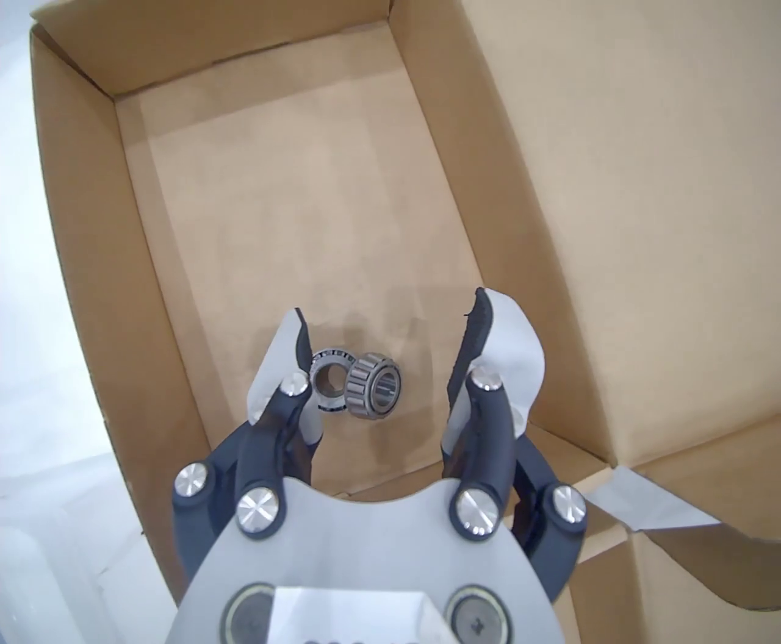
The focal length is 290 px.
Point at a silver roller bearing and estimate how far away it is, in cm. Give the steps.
Location: (373, 389)
Edge pixels: (367, 418), (379, 353)
Size in the image = √((379 − 367)² + (418 − 353)²) = 66 px
Actual size ≈ 3.5 cm
Distance from the camera = focal length × actual size / size in the image = 290 × 3.5 / 66 = 15.4 cm
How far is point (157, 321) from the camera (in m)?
0.166
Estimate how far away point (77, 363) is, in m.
0.175
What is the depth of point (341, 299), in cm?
18.4
